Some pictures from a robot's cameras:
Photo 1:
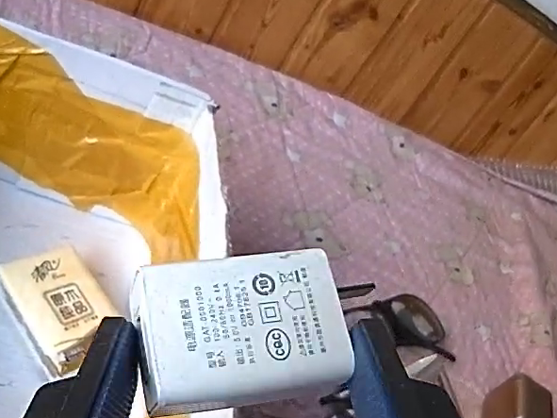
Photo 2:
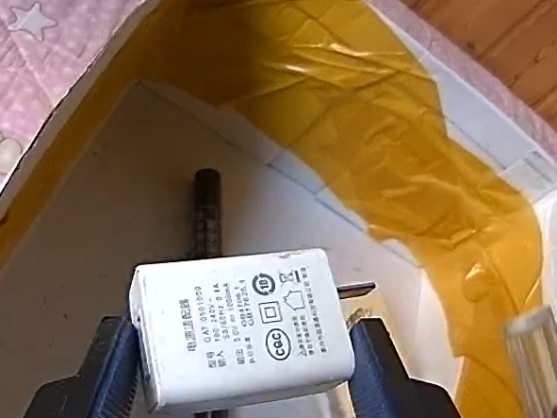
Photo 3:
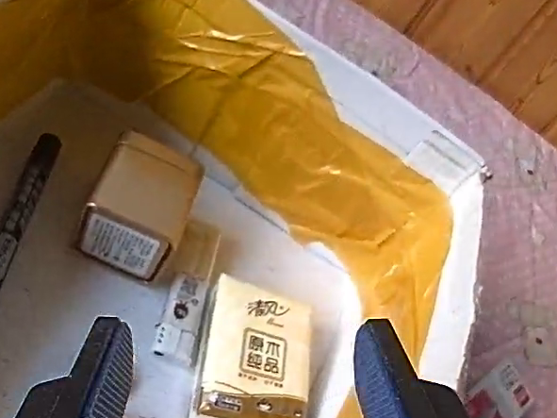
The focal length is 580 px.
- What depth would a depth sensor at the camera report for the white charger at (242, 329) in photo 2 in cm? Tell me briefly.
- 11.0 cm.
